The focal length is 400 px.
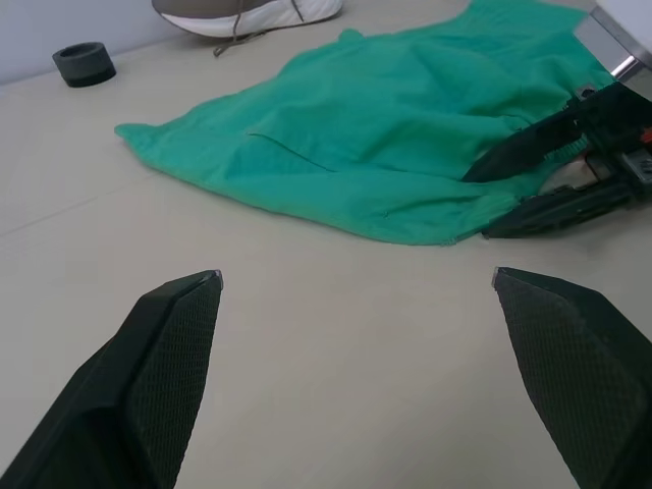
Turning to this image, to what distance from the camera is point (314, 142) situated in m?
0.29

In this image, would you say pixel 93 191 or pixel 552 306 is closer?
pixel 552 306

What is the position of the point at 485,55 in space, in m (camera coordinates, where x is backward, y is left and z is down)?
(-0.333, -0.133, -0.161)

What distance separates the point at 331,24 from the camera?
1.898ft

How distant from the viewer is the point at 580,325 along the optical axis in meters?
0.07

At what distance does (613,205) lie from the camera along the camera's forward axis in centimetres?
21.8

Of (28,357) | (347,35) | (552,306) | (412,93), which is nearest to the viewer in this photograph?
(552,306)

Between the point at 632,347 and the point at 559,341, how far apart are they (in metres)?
0.01

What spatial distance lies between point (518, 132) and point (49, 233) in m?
0.33

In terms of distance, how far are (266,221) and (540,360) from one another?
20.7 cm

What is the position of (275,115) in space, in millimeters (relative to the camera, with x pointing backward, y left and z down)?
(-293, 37, -96)

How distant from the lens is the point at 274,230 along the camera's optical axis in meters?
0.26

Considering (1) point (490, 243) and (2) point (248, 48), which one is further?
(2) point (248, 48)

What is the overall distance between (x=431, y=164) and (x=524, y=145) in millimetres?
60

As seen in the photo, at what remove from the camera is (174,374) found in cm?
7.1

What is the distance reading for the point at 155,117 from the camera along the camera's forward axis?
0.41m

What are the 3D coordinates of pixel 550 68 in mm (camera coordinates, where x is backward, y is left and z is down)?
(-307, -173, -138)

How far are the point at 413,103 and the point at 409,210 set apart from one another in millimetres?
94

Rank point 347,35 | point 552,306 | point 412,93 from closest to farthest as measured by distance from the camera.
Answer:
point 552,306, point 412,93, point 347,35

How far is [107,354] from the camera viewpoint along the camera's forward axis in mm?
64

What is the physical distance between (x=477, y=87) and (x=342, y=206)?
0.15 metres

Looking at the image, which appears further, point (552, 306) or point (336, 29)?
point (336, 29)

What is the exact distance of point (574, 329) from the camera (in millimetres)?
70
